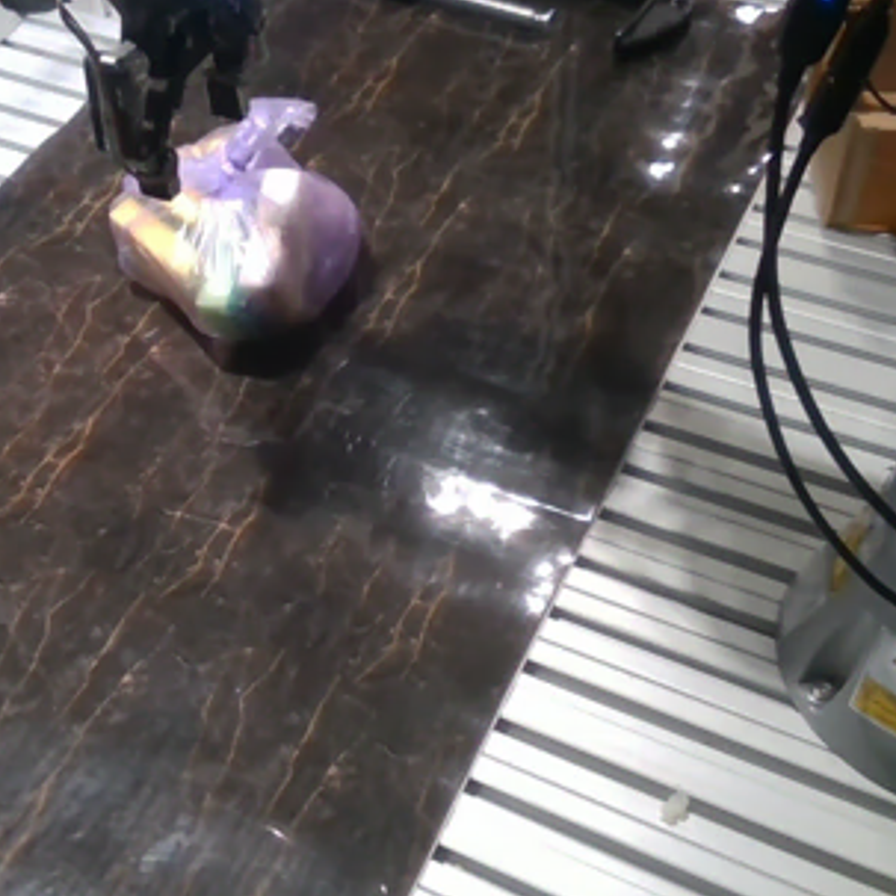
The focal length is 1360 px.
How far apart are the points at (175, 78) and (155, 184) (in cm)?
6.5
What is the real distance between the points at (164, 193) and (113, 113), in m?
0.07
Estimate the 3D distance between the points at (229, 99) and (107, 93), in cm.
13.3
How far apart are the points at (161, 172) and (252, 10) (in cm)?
11.9
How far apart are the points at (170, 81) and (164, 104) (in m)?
0.01
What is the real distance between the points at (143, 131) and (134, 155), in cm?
2.0
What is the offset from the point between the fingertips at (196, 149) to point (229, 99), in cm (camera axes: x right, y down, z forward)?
1.8, -3.5, 1.7
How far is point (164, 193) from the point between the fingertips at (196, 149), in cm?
4.9
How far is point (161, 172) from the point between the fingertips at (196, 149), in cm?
5.3
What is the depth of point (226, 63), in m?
0.83
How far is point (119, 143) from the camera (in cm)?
75.2
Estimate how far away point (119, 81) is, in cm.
71.9
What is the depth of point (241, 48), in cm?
81.9
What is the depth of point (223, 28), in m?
0.78
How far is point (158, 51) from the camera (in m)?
0.74
